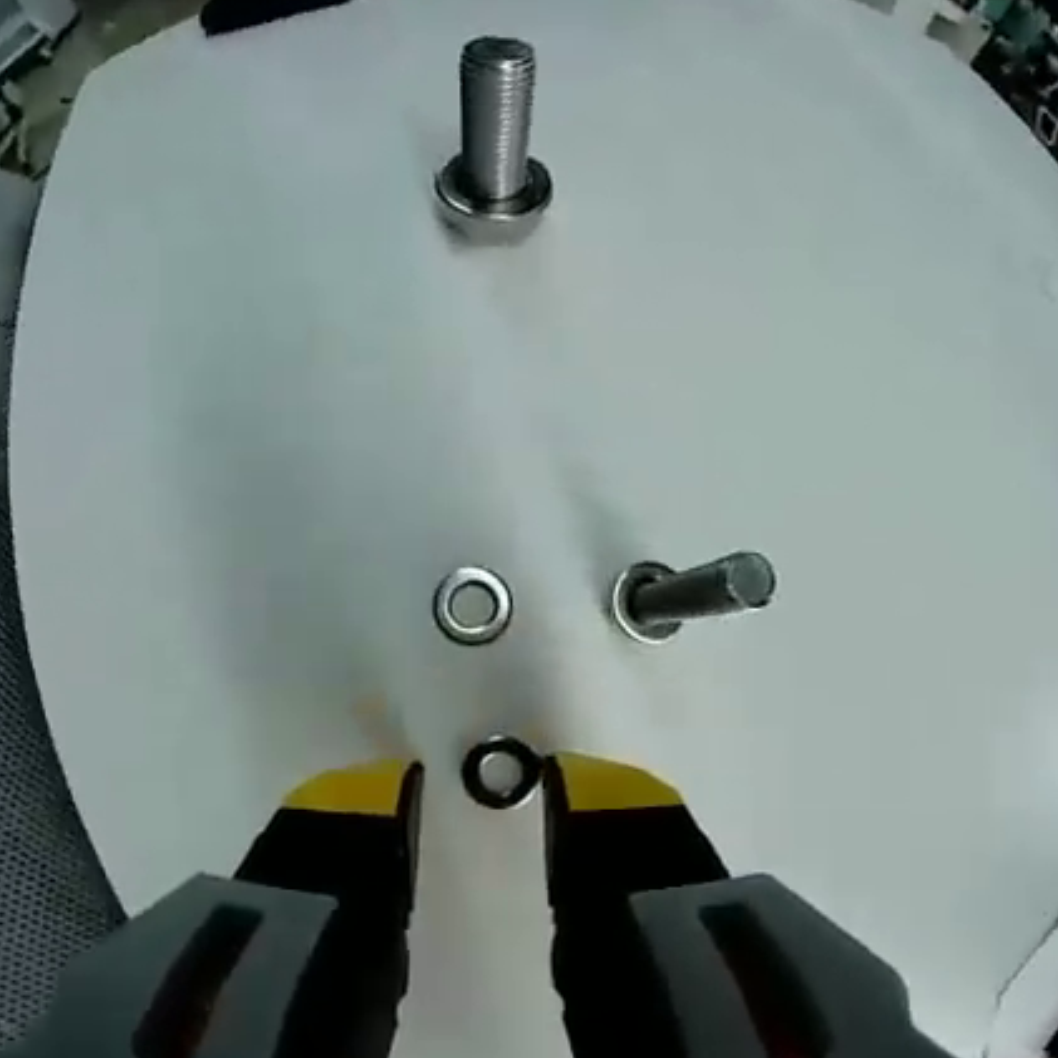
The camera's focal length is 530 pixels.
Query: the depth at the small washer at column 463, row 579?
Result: 0.13 m, roughly.
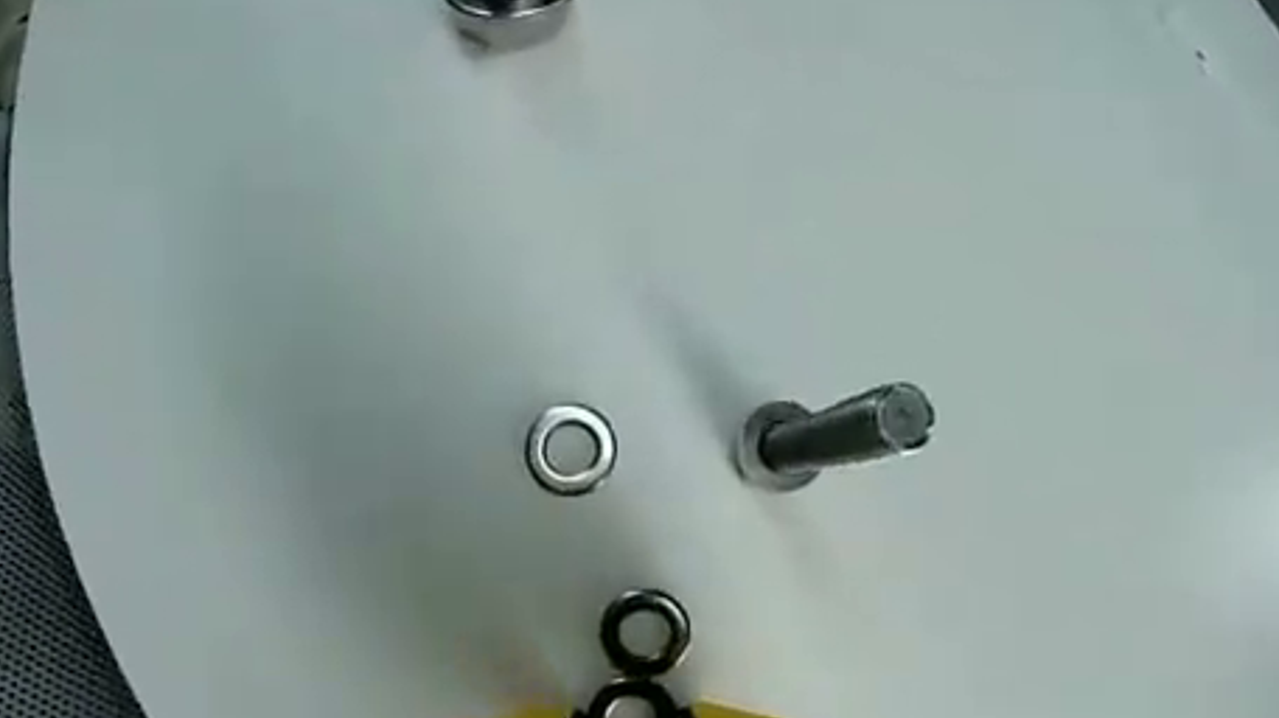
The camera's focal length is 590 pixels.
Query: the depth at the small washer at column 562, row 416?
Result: 0.13 m, roughly.
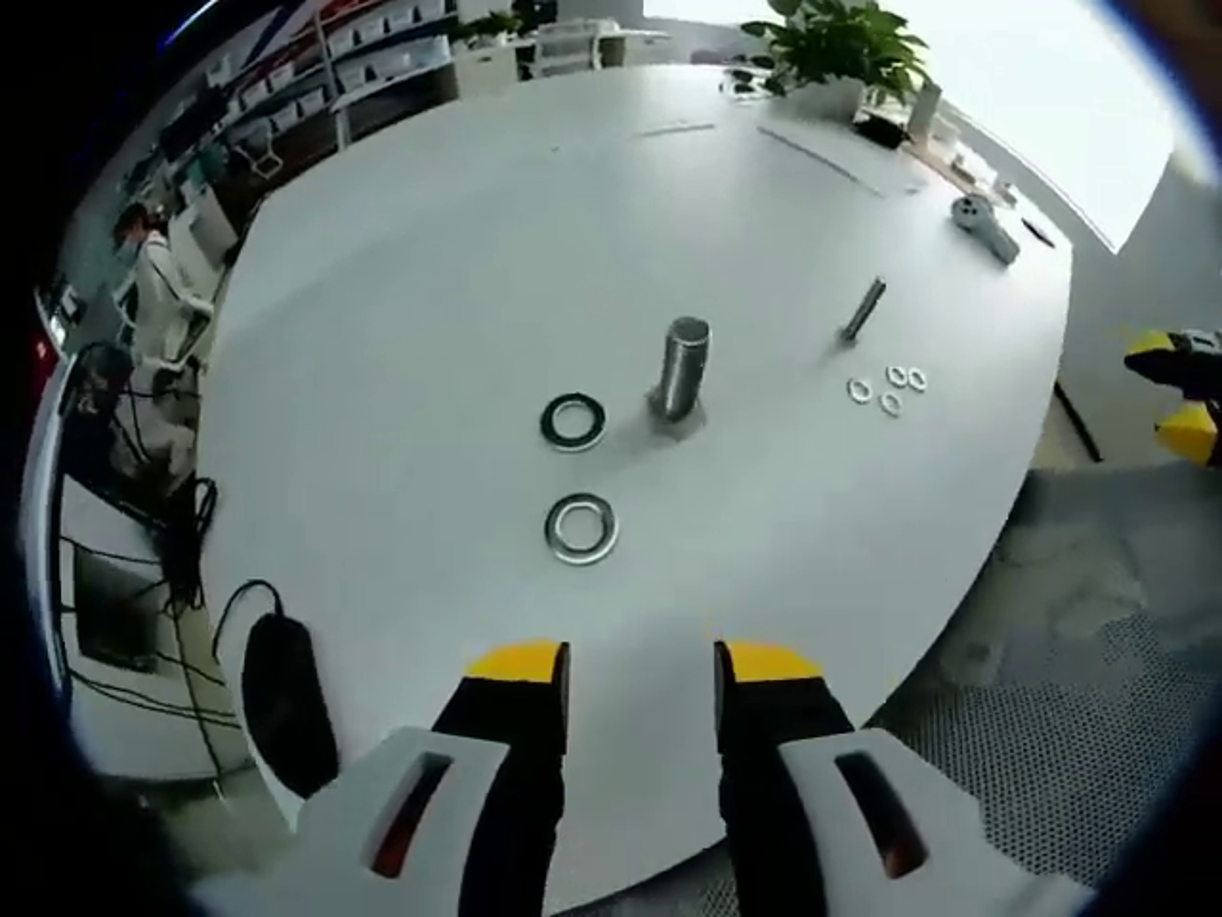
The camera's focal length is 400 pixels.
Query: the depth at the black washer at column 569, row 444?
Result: 0.21 m, roughly.
